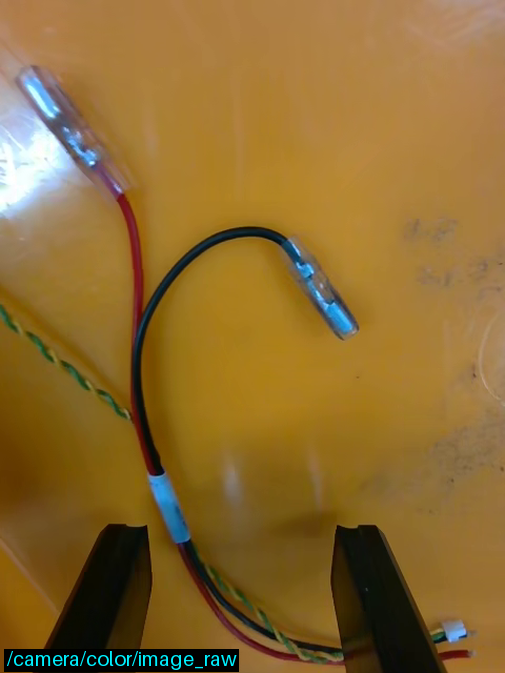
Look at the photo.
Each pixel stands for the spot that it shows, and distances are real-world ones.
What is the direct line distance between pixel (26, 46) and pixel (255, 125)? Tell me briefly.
Close to 1.6 inches.
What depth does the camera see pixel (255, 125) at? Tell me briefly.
Roughly 2.9 inches.
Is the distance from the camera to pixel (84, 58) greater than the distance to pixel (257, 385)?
nope
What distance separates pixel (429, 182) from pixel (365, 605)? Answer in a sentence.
It comes to 3.2 inches.
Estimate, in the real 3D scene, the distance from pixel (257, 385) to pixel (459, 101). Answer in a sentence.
That's roughly 2.6 inches.
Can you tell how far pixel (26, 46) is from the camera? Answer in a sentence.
I'd say 2.7 inches.
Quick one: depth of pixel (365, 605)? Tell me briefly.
Approximately 3.1 inches.
